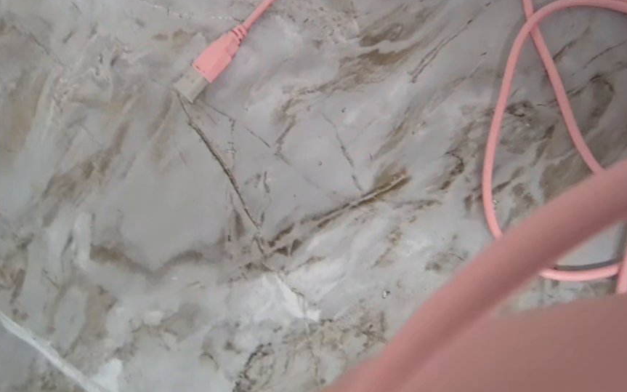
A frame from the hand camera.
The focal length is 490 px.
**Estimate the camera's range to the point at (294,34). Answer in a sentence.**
Seen from the camera, the point at (294,34) lies at a depth of 26.8 centimetres.

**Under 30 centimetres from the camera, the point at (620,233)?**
yes

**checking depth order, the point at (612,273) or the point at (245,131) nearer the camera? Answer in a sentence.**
Checking the point at (612,273) against the point at (245,131), the one with less depth is the point at (612,273).

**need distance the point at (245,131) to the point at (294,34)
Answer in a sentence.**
A string stretched from the point at (245,131) to the point at (294,34) would measure 5.7 centimetres.

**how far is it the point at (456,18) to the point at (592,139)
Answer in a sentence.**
The actual distance between the point at (456,18) and the point at (592,139) is close to 8.3 centimetres.

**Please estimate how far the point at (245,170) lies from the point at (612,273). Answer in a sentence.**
Measured in 3D, the distance from the point at (245,170) to the point at (612,273) is 17.7 centimetres.

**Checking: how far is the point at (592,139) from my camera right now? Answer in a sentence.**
The image puts the point at (592,139) at a depth of 23.4 centimetres.

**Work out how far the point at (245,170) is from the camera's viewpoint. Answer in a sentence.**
The point at (245,170) is at a depth of 26.4 centimetres.

